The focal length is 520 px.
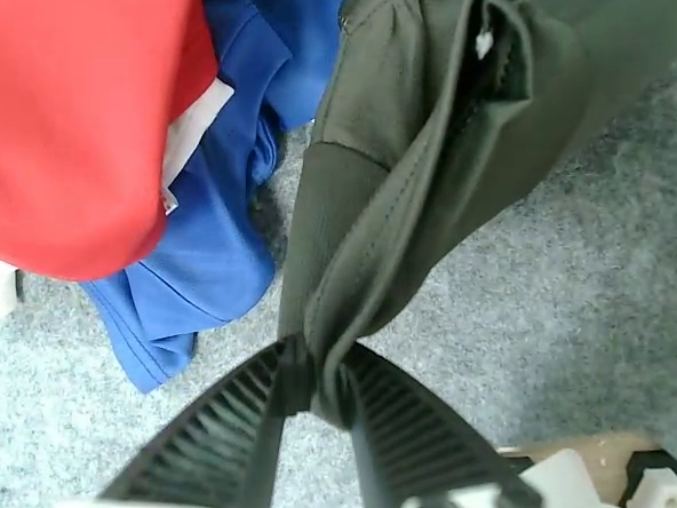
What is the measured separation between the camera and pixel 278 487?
25.7 cm

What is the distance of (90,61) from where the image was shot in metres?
0.12

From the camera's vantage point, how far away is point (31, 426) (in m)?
0.29

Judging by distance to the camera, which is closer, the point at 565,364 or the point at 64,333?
the point at 565,364

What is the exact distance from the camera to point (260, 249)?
0.22 meters

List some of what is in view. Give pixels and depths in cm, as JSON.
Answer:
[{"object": "blue shirt", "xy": [221, 215], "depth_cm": 21.4}]

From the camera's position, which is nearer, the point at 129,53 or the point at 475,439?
the point at 475,439

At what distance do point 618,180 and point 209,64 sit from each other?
0.17 metres

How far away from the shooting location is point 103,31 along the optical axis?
0.406ft

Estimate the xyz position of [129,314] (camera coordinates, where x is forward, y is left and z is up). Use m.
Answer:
(0.257, 0.103, -0.030)

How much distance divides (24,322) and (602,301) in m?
0.29

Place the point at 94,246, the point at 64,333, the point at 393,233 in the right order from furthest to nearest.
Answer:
the point at 64,333 → the point at 94,246 → the point at 393,233

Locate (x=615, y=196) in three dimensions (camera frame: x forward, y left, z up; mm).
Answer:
(206, -111, 23)

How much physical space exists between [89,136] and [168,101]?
21 millimetres

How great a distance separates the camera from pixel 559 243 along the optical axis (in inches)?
8.39

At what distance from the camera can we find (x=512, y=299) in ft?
0.72

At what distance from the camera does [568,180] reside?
21.0 cm
